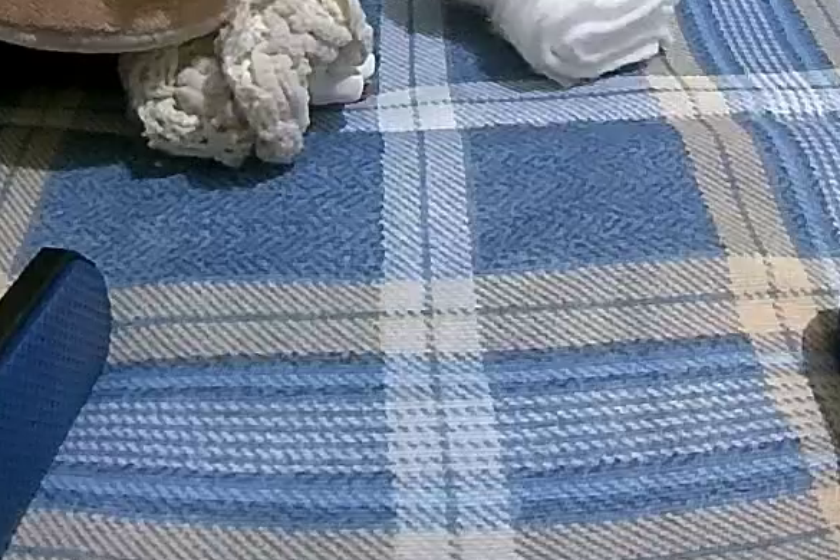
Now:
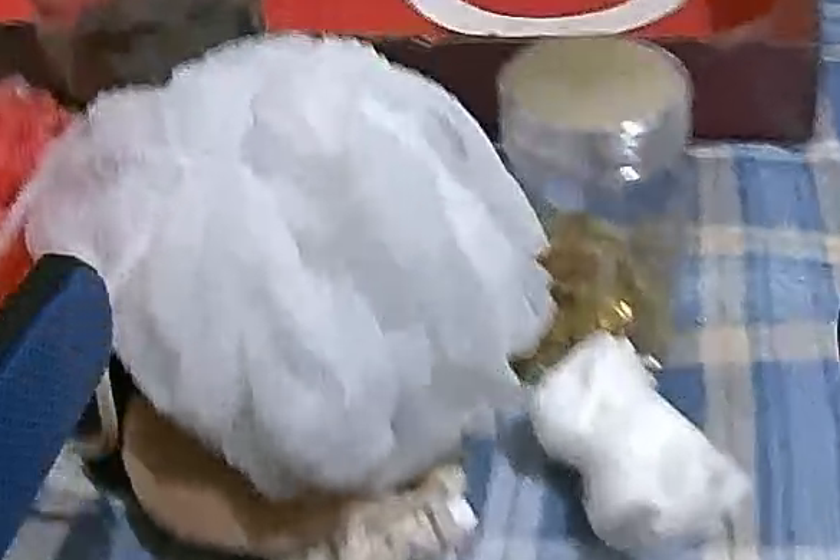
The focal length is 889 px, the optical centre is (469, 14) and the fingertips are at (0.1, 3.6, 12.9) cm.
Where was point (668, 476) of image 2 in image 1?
out of view
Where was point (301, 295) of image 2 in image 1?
out of view
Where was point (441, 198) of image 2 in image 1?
out of view
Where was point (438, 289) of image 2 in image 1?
out of view
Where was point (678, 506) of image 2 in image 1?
[612, 1]
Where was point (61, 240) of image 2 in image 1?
out of view
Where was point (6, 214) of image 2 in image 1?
out of view
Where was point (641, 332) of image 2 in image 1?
out of view
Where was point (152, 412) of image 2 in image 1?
out of view
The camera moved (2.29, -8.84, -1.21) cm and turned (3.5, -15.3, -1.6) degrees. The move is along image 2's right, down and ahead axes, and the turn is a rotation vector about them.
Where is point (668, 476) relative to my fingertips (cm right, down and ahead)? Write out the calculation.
Match in image 1: out of view, so can't triangulate
Depth by eye ≈ 15.6 cm
Right of the camera ≈ 4.0 cm
Down from the camera ≈ 9.2 cm
Offset = (right, down, depth) - fingertips = (4.0, 9.2, 15.6) - (0.1, 3.6, 12.9) = (3.9, 5.6, 2.7) cm
Would closing now pinch that exact spot? no
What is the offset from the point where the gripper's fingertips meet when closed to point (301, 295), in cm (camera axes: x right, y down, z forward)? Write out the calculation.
Match in image 1: out of view, so can't triangulate
Depth by eye ≈ 12.8 cm
Right of the camera ≈ -2.5 cm
Down from the camera ≈ 4.3 cm
Offset = (right, down, depth) - fingertips = (-2.5, 4.3, 12.8) - (0.1, 3.6, 12.9) = (-2.6, 0.7, -0.1) cm
Would closing now pinch that exact spot? maybe
